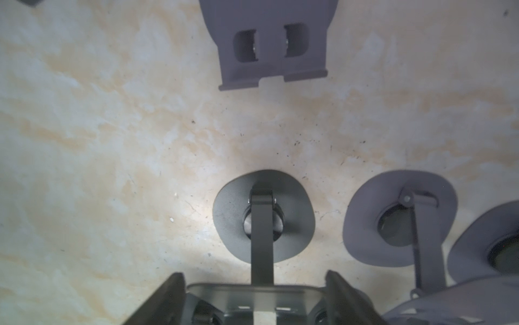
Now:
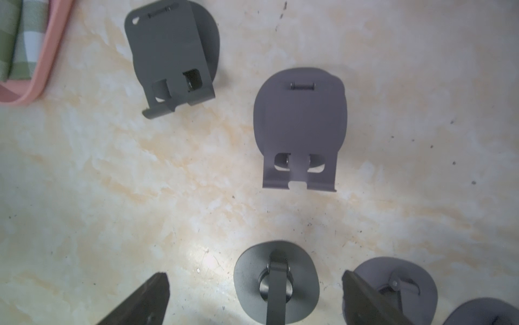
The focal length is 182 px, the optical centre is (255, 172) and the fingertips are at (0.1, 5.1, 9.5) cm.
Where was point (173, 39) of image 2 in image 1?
out of view
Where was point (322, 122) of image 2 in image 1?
out of view
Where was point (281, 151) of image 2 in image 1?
[241, 29]
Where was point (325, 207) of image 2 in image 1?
[315, 116]
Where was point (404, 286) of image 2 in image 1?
[419, 199]
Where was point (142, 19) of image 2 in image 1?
out of view
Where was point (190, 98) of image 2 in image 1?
out of view
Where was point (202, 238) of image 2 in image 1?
[167, 182]
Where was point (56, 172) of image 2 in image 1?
out of view
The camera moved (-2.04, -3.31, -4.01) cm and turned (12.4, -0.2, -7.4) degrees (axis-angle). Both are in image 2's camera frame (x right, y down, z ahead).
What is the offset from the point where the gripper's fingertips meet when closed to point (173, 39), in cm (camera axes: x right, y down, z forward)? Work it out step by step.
Same point in image 1: out of view, so can't triangulate
Depth by eye: about 15.0 cm
Right of the camera: about -6.8 cm
Down from the camera: about -10.2 cm
From the fingertips = (right, down, depth) - fingertips = (-6.8, -10.2, 15.0) - (0.1, 5.1, 9.5) = (-6.9, -15.3, 5.5) cm
Between the fingers? no
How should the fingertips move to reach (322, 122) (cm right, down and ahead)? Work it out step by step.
Same point in image 1: out of view, so can't triangulate
Depth by eye: about 14.2 cm
Right of the camera: about 5.2 cm
Down from the camera: about -3.7 cm
From the fingertips = (right, down, depth) - fingertips = (5.2, -3.7, 14.2) - (0.1, 5.1, 9.5) = (5.1, -8.8, 4.7) cm
Between the fingers? no
